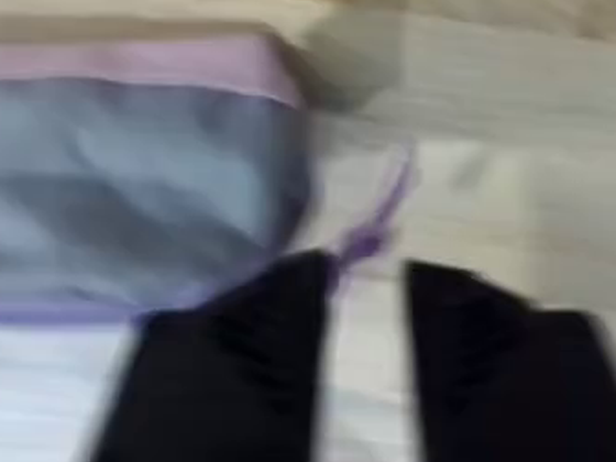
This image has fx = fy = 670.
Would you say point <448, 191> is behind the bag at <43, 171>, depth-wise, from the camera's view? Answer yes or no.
yes
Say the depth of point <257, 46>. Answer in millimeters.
The depth is 231 mm.
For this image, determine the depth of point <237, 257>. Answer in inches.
Roughly 8.8 in.
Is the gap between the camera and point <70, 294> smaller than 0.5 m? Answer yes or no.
yes
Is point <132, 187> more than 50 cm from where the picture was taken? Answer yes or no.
no
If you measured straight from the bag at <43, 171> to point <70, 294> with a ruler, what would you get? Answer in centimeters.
Best guess: 3.9 cm.
